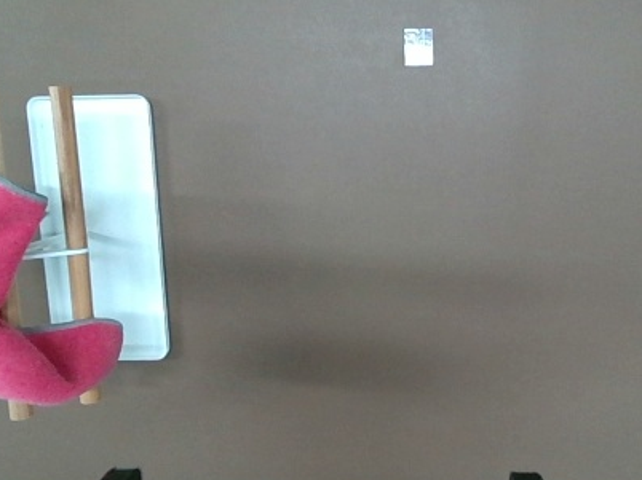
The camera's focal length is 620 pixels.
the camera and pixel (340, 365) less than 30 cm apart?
No

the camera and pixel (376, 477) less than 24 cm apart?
No

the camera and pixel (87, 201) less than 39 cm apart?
No

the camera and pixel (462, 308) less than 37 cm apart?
No

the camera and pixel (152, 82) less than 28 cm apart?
No

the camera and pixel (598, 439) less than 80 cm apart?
Yes

